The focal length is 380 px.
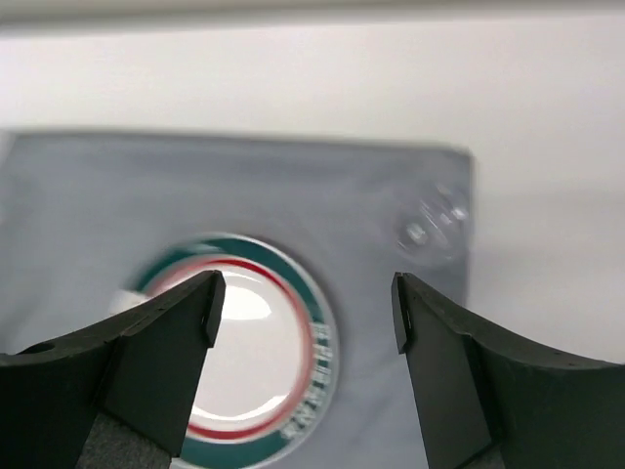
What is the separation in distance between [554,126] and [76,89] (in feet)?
1.510

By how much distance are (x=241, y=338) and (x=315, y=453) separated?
118 mm

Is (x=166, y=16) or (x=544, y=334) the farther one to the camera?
(x=166, y=16)

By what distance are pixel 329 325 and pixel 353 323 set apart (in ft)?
0.067

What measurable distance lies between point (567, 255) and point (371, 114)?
8.29 inches

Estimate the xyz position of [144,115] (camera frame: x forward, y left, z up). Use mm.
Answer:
(374, 174, 114)

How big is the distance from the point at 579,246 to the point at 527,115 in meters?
0.123

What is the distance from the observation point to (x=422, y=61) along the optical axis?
353mm

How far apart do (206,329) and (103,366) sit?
63 millimetres

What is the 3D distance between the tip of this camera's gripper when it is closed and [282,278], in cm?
19.3

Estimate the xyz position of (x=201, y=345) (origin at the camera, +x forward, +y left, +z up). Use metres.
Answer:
(0.133, 0.042, -0.040)

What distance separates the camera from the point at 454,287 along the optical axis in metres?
0.329

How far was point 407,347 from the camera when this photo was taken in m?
0.134

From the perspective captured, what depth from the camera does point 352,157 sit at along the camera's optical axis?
13.67 inches

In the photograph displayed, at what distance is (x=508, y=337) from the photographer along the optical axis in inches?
3.29

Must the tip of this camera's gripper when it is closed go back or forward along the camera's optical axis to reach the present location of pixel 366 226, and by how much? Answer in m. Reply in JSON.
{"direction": "forward", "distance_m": 0.191}

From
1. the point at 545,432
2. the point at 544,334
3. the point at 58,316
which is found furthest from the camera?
the point at 58,316

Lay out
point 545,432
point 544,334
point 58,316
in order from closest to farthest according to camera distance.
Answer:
point 545,432, point 544,334, point 58,316

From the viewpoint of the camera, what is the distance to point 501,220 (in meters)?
0.333

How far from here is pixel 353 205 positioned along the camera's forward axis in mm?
343

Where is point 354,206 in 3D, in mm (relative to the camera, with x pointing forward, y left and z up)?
(343, -30, 22)

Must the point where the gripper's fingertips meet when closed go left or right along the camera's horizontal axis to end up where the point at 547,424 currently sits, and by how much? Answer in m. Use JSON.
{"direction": "right", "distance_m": 0.039}

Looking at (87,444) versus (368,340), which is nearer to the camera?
(87,444)

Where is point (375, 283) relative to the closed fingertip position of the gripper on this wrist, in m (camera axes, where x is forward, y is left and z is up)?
(0.186, -0.053, -0.026)

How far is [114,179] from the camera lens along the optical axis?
1.206 feet

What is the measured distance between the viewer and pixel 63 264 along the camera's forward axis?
36.6 cm

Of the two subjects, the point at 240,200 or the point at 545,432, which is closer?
the point at 545,432
